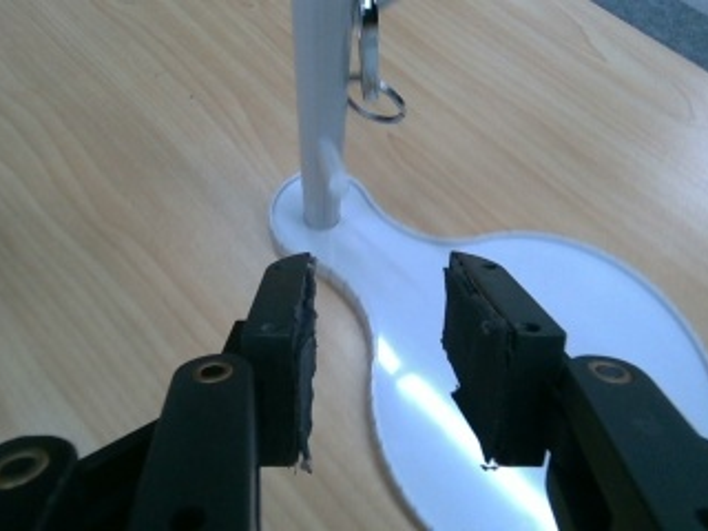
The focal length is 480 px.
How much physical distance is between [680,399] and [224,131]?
0.950 ft

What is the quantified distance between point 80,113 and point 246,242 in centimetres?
14.8

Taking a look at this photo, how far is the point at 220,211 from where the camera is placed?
0.909 ft

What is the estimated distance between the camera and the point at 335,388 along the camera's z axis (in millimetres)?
238

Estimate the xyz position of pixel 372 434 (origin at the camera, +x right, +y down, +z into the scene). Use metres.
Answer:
(0.009, 0.081, 0.230)

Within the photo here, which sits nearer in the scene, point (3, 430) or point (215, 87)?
point (3, 430)

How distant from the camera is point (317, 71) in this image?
0.172 m

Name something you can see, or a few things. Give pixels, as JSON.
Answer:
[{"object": "metal ring", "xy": [377, 105]}]

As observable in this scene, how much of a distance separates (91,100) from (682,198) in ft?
1.247

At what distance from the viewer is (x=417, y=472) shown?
0.212 m

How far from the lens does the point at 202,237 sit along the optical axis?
0.885ft

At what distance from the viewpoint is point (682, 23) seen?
1.324m

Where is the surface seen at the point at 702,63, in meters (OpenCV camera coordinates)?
(0.893, -0.519, 1.252)

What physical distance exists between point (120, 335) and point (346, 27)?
18.5cm

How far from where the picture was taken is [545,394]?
0.253ft

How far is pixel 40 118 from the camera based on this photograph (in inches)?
11.80

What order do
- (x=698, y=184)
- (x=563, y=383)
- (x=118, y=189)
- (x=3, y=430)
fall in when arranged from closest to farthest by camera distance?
(x=563, y=383)
(x=3, y=430)
(x=118, y=189)
(x=698, y=184)
